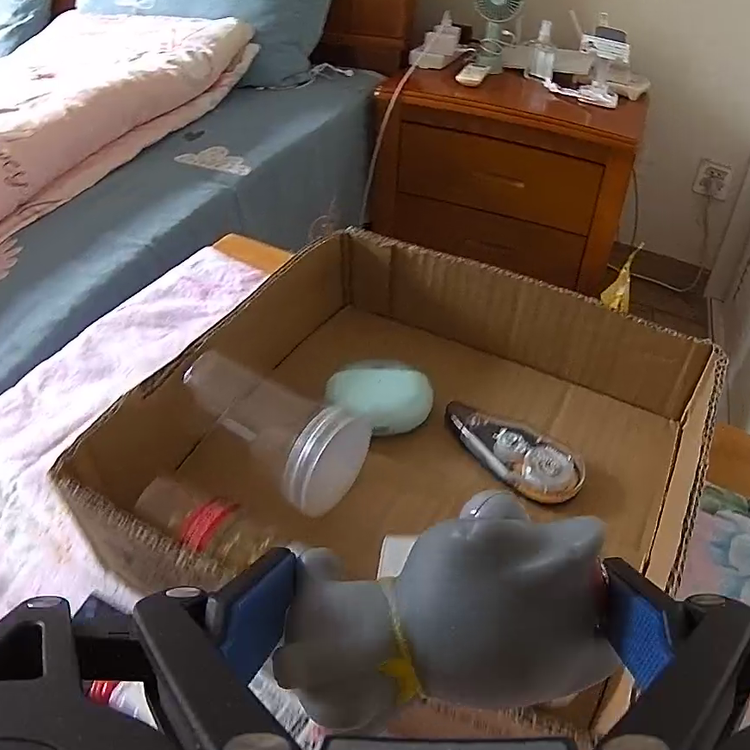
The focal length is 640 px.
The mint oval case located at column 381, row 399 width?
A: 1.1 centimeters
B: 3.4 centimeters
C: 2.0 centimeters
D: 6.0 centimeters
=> D
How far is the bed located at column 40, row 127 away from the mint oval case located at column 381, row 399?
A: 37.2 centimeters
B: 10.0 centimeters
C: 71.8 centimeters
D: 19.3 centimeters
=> C
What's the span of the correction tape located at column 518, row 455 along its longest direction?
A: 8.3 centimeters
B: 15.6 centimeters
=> A
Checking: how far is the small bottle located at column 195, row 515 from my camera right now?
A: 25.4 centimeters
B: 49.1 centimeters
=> A
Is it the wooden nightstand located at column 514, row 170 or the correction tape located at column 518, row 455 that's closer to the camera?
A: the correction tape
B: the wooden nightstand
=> A
